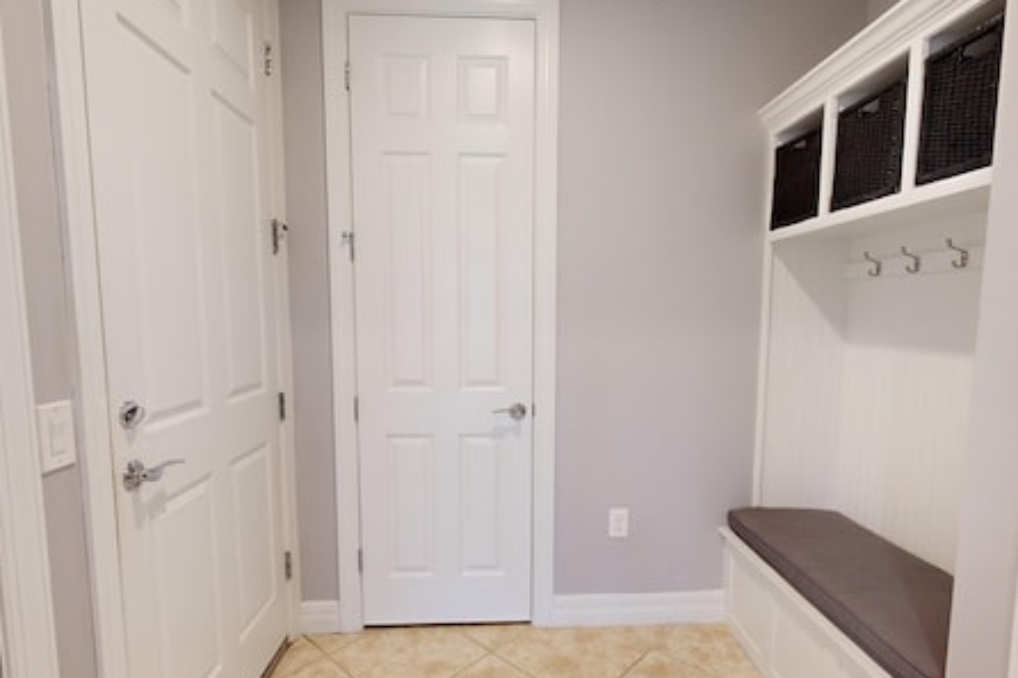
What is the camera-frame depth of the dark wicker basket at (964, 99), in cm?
122.1
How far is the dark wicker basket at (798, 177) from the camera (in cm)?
195.5
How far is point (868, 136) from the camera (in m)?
1.559
